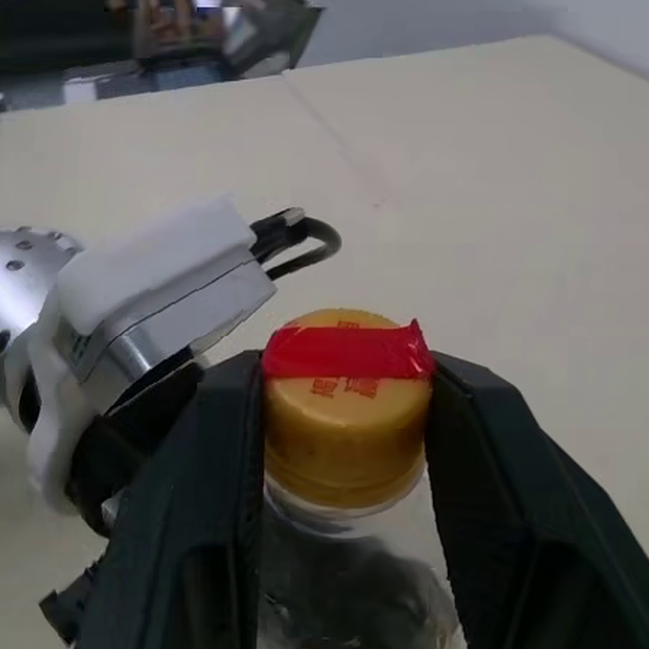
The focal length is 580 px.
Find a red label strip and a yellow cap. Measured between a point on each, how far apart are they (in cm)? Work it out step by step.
Red label strip: pixel (300, 352), depth ≈ 9.0 cm
Yellow cap: pixel (345, 436), depth ≈ 8.3 cm
Offset across the image ≈ 1.3 cm
Depth offset = 9.0 − 8.3 = 0.7 cm
Total distance = √(offset across the image² + depth offset²) = √(1.3² + 0.7²) = 1.5 cm
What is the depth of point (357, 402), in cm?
8.4
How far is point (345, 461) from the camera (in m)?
0.09
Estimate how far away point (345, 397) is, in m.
0.09
